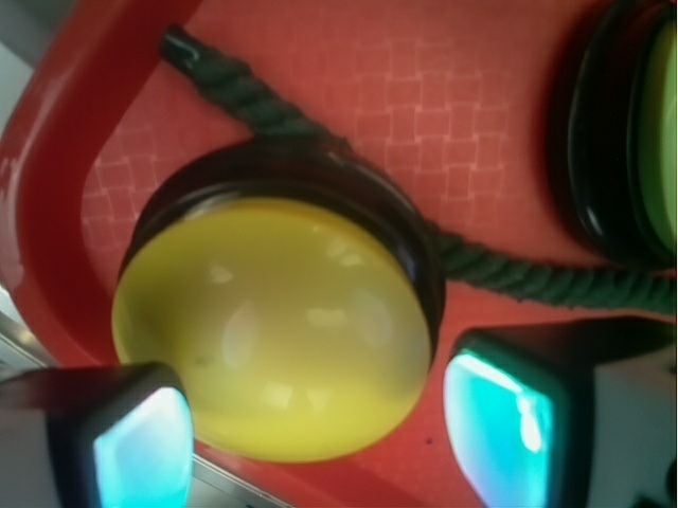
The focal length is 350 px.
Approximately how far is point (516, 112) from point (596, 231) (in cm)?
3.8

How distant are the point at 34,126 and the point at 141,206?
0.099ft

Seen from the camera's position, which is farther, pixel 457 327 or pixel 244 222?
pixel 457 327

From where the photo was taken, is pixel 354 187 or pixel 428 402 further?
pixel 428 402

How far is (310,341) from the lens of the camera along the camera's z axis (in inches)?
2.55

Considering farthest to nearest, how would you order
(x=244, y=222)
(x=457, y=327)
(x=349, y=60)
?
(x=457, y=327)
(x=349, y=60)
(x=244, y=222)

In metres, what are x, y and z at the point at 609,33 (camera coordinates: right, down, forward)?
(0.070, -0.055, 0.074)

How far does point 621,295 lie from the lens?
9.8 cm

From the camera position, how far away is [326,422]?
0.072 metres

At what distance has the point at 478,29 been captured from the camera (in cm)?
8.2

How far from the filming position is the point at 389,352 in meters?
0.067

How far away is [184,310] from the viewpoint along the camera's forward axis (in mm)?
64

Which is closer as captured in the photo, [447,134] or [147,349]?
[147,349]

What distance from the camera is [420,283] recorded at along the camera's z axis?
68 mm

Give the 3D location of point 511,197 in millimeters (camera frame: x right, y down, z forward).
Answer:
(53, -17, 97)

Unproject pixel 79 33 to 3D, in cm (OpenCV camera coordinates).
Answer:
(-4.9, -4.6, 6.5)

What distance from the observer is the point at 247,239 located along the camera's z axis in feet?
0.194

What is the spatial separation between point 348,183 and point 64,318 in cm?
8.2

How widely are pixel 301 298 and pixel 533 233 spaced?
7.8 centimetres

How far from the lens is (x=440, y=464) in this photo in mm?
133

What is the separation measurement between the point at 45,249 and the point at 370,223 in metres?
0.082

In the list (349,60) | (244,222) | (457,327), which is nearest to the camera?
(244,222)

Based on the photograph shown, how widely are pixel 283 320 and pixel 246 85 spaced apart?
0.171 ft
